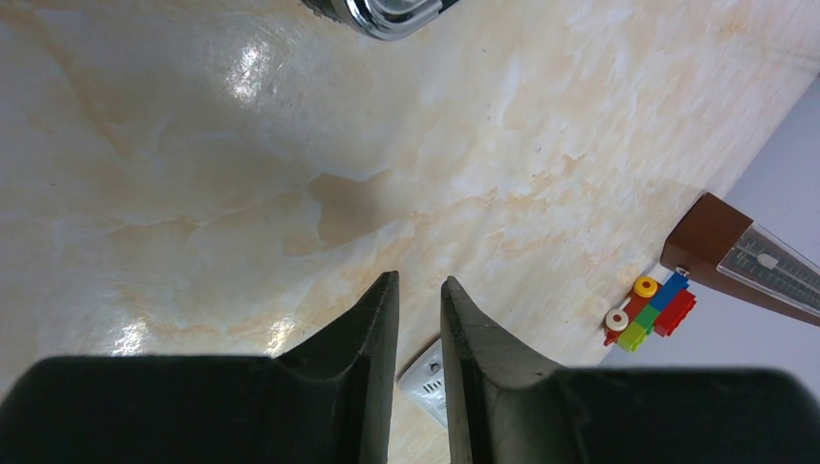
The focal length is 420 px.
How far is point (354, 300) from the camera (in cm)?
17.1
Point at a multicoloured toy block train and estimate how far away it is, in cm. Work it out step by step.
Location: (656, 308)
Edges: (618, 345), (684, 275)
Size in the image = √((684 - 618)² + (345 - 275)²) = 96 px
True size ≈ 13.5 cm
Depth = focal length × true size / size in the image = 420 × 13.5 / 96 = 59.1 cm
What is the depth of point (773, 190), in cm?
73.2
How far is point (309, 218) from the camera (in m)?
0.13
